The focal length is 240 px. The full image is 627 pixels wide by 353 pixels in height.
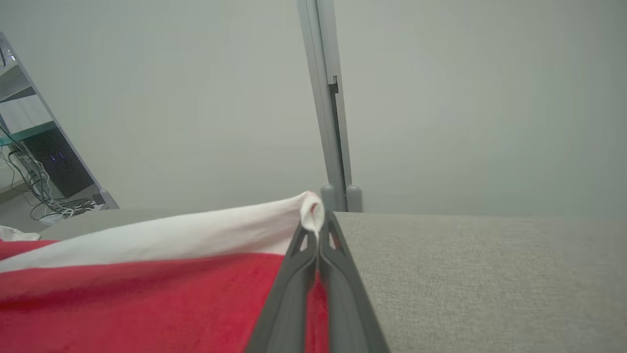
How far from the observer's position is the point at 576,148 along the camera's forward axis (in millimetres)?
436

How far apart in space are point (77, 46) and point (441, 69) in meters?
0.950

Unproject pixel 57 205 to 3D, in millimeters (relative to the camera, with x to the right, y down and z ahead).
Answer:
(-1734, 65, 1572)

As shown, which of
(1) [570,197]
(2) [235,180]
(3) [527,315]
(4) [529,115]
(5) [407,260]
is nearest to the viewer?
(3) [527,315]

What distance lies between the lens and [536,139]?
45.1 cm

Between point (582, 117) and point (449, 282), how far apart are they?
0.476 m

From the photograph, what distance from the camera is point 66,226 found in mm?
456

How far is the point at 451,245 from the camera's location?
0.240m

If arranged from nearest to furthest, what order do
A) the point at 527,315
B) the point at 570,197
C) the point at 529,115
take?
the point at 527,315 → the point at 529,115 → the point at 570,197

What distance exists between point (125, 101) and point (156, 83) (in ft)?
0.501

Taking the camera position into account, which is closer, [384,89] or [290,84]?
[384,89]

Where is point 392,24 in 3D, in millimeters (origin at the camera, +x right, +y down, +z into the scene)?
(144, -311, 429)

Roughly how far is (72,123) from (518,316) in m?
1.250

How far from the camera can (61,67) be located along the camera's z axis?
27.80 inches

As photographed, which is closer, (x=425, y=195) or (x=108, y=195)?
(x=425, y=195)

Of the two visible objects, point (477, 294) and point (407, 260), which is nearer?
point (477, 294)

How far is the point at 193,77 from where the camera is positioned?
1.989ft

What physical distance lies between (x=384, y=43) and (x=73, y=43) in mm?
853

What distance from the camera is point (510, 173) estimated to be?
49.9 cm

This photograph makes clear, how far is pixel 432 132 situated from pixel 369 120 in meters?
0.135

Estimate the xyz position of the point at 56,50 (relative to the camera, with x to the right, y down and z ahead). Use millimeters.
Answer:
(-768, -436, 677)

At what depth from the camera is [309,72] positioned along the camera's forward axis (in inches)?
20.51

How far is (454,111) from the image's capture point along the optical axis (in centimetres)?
47.1
